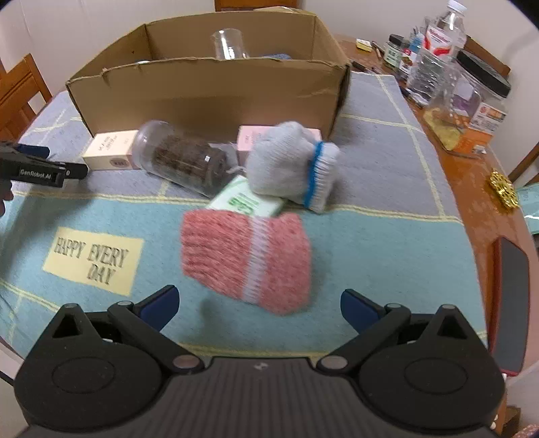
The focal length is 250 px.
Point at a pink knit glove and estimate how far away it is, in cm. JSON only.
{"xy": [245, 255], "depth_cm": 14.3}
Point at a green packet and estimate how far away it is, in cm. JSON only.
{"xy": [245, 200], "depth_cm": 20.2}
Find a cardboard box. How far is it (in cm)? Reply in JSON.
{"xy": [209, 98], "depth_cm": 20.6}
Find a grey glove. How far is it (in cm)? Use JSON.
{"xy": [289, 161], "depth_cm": 16.2}
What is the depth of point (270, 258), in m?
0.147
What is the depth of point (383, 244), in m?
0.206
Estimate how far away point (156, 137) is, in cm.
20.8
